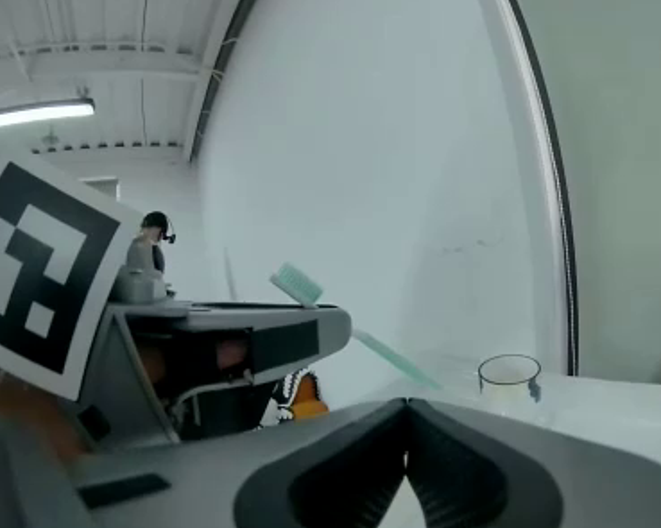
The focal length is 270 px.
[request] Could you tell me how far apart the surface at column 407, row 102 and the surface at column 574, row 233 really are?
[reply] approx. 39 centimetres
[request] Check whether the surface at column 649, row 235 lies at a greater depth than the surface at column 407, row 102. (yes/no)
[reply] no
[request] Which is nearer to the camera, would you say: the surface at column 593, row 92 or the surface at column 368, row 18?
[reply] the surface at column 593, row 92
[request] what depth is the surface at column 640, row 126 at
[reply] approx. 22 centimetres
[request] Depth estimate for the surface at column 574, row 233, please.
[reply] approx. 35 centimetres
[request] What's the as-the-crow-flies distance from the surface at column 649, row 235 to the surface at column 368, row 18?
[reply] approx. 74 centimetres
[request] What is the direct line distance between the surface at column 538, row 187 and the surface at column 640, row 126?
[reply] approx. 22 centimetres
